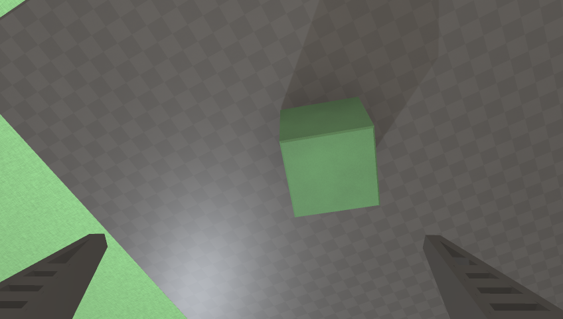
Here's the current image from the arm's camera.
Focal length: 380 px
Question: distance from camera to the spot at pixel [178, 100], in cm? Number only.
Answer: 29.2

Question: From this vantage point, how far off is the cube seen at [329, 157], in cm? Number only.
Answer: 24.5

Question: Can you tell how far the spot at pixel [146, 170] is from the camera, in cm? Number only.
Answer: 32.0

Question: If I'm looking through this camera, how far away is the spot at pixel [130, 58], in cm? Number only.
Answer: 27.7

